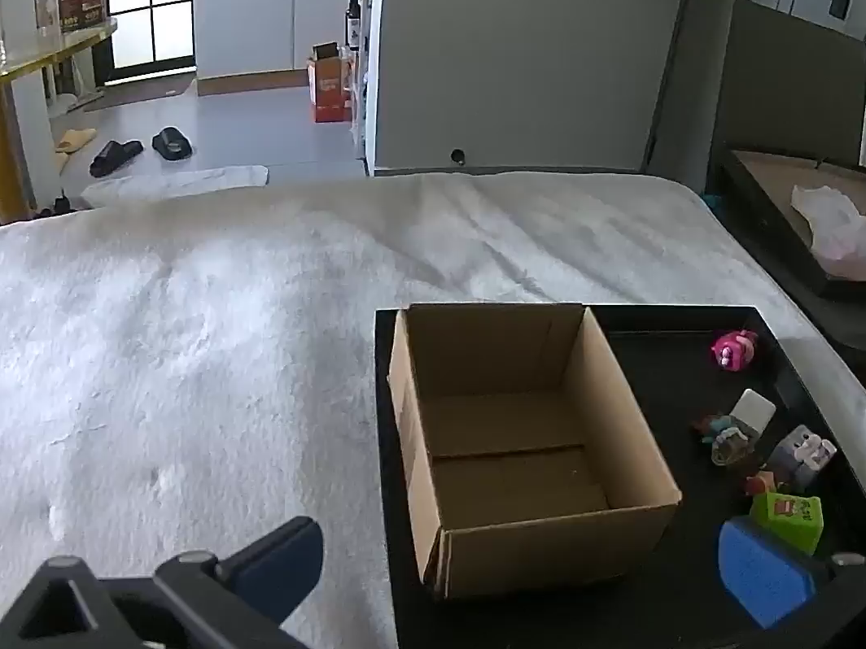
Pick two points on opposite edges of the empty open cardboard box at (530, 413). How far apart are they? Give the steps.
Real span ≈ 20.4 cm
Opposite edges: (514, 305), (557, 586)
Apparent span = √((557 - 514)² + (586 - 305)²) = 284 px
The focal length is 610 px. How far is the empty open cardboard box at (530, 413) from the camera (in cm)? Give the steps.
Distance from the camera = focal length × real span / apparent span = 610 × 20.4 / 284 = 43.8 cm
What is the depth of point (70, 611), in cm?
6.9
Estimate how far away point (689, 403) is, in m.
0.563
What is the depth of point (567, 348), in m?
0.489
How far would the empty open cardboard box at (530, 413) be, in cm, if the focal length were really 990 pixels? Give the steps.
Distance from the camera = focal length × real span / apparent span = 990 × 20.4 / 284 = 71.1 cm
